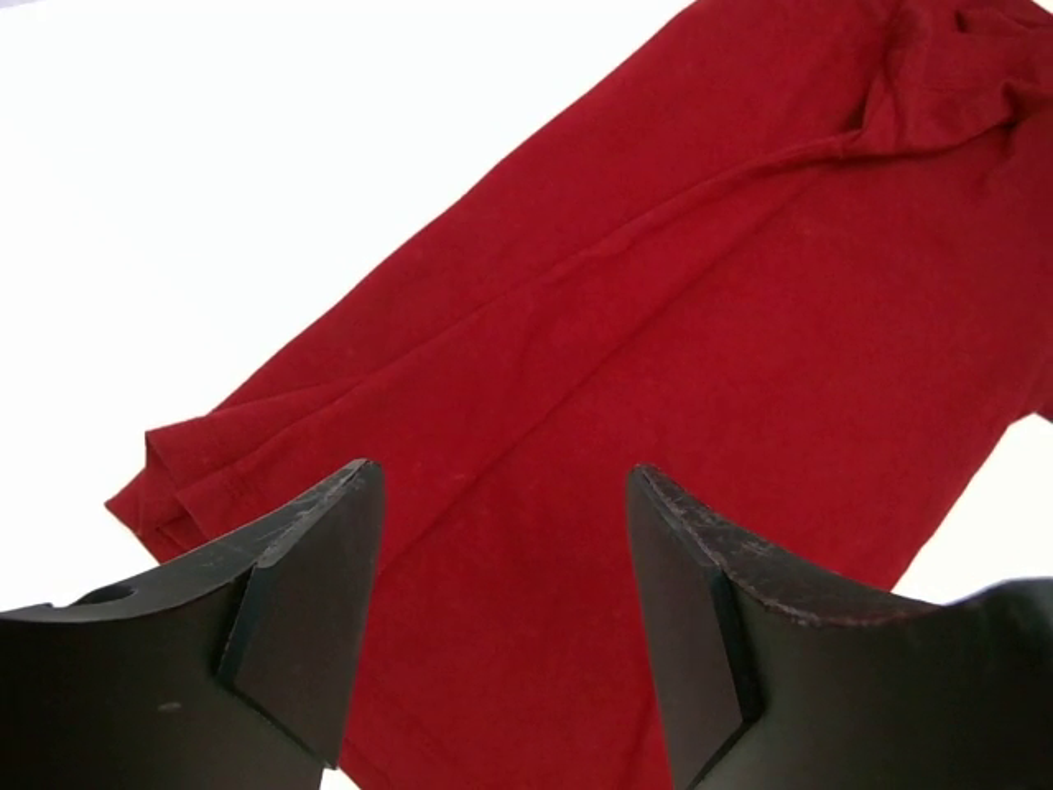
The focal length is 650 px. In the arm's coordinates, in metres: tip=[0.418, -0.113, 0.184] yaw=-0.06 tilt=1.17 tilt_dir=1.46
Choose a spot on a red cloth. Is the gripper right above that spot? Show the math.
Red cloth: at (759, 275)
Where the gripper would land: (474, 531)
Offset right in the picture ≈ 0.156 m
Offset up in the picture ≈ 0.142 m
Picture right, in the arm's axes = (cos(yaw), sin(yaw)) = (cos(-0.06), sin(-0.06)) = (0.998, -0.060)
Picture up, in the arm's axes = (-sin(yaw), cos(yaw)) = (0.060, 0.998)
Move = offset right × picture right + offset up × picture up = 0.156 × (0.998, -0.060) + 0.142 × (0.060, 0.998) = (0.164, 0.132) m
Goal = tip + move = (0.418, -0.113) + (0.164, 0.132) = (0.582, 0.019) m
Length of the move = √(0.164² + 0.132²) = 0.211 m
Lined up (within 0.02 m)? 0.211 ≥ 0.02, so no
